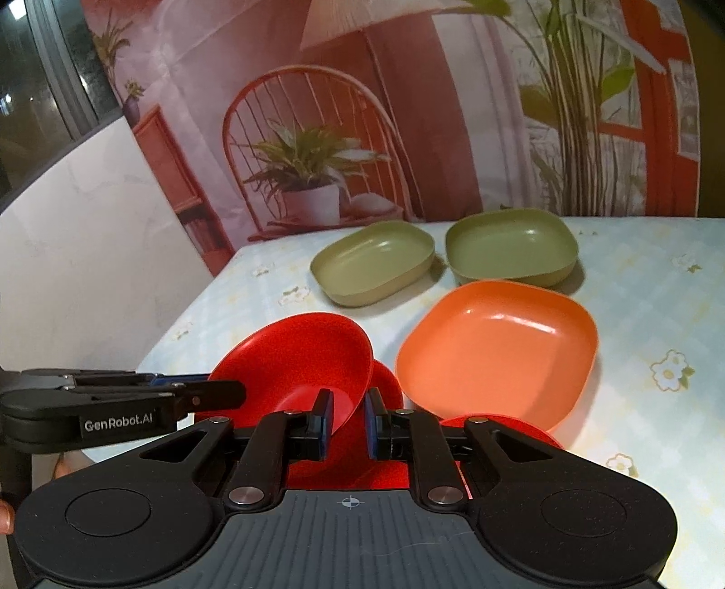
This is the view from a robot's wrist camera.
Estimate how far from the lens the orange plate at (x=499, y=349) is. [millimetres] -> That's 263 millimetres.
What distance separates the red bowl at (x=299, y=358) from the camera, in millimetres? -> Looks like 212 millimetres.
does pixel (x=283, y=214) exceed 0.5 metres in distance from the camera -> yes
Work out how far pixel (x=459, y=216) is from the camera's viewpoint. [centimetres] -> Maybe 55 centimetres.
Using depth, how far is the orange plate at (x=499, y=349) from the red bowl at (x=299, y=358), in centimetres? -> I'd say 17 centimetres.
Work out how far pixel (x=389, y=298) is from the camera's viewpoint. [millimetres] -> It's roughly 379 millimetres from the lens.
